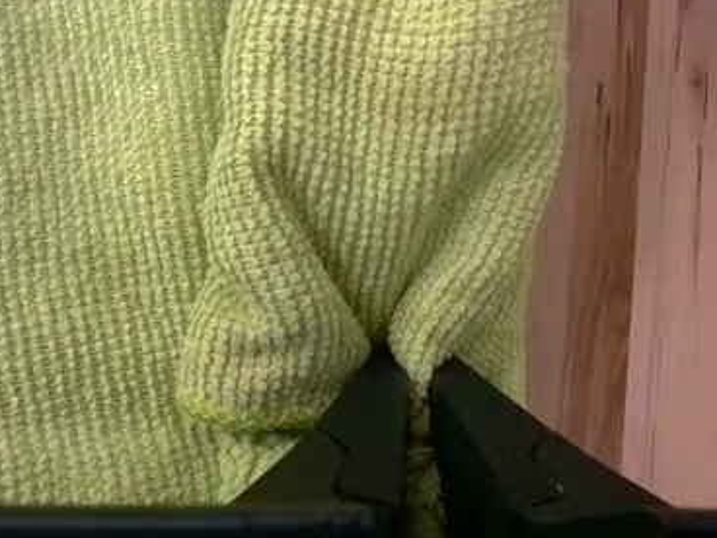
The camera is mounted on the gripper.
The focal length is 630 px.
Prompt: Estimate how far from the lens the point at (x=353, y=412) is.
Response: 7.9 cm

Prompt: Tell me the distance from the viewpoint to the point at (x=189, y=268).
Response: 9.6 cm

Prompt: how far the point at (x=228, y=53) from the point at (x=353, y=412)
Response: 5.3 cm

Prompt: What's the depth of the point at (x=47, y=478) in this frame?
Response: 9.3 cm

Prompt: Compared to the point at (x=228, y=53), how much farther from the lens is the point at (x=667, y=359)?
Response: 3.5 cm

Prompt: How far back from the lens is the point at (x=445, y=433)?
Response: 8.3 cm

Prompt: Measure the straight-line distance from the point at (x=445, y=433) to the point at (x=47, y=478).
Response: 5.9 cm

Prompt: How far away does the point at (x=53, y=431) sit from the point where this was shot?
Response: 9.3 cm

